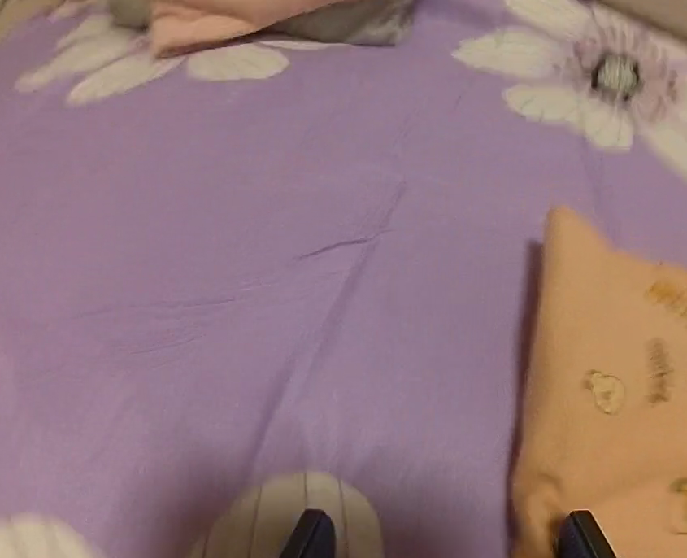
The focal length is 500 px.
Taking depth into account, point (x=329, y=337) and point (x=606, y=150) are 21.8 centimetres apart.
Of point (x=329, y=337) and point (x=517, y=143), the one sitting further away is point (x=517, y=143).
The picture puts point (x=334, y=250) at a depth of 18.7 centimetres.
